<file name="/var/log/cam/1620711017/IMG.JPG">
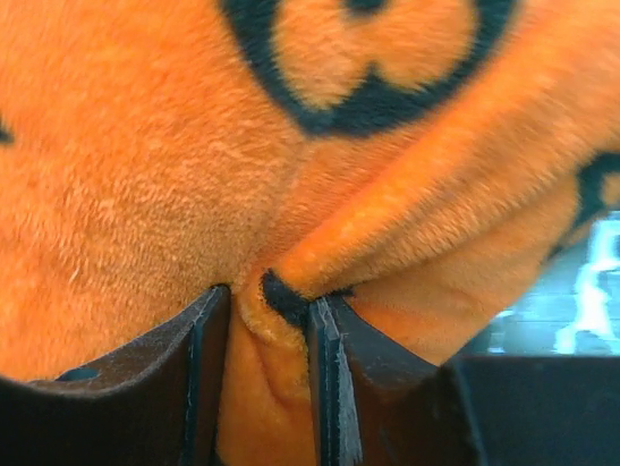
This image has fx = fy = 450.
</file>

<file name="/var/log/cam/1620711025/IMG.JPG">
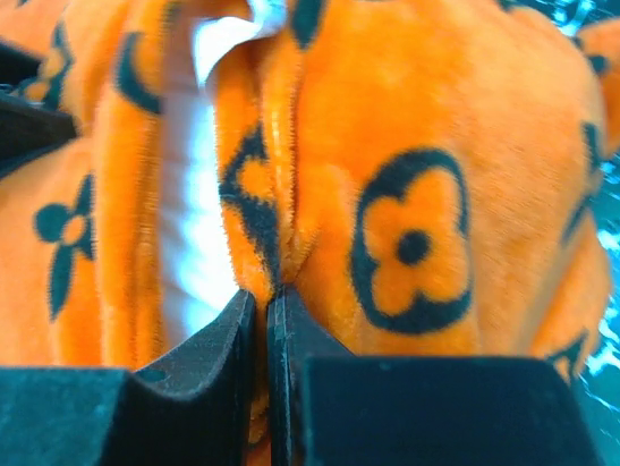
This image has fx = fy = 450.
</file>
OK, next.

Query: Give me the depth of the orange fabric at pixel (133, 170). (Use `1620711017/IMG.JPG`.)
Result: Around 116 mm.
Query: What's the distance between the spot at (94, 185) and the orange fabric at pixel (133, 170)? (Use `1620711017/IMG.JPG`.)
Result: Around 11 mm.
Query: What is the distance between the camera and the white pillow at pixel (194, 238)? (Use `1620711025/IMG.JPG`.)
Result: Around 160 mm.
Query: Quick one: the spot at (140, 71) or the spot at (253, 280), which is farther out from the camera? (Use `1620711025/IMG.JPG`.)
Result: The spot at (140, 71).
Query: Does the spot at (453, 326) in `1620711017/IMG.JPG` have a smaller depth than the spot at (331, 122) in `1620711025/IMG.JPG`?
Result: Yes.
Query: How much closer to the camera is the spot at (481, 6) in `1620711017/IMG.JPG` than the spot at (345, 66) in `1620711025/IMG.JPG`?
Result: 56 mm.
